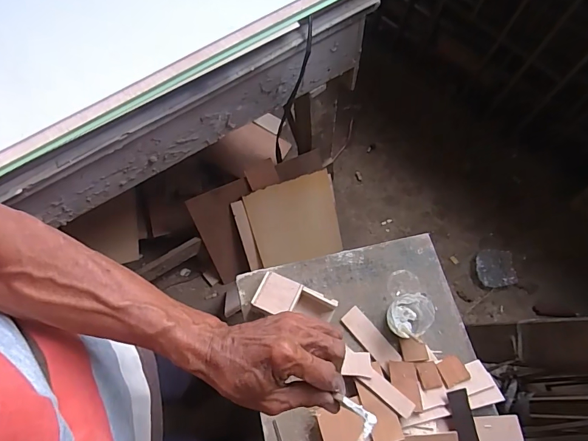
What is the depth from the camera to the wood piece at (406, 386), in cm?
57.0
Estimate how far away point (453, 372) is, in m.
0.587
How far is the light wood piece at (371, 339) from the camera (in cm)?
61.3
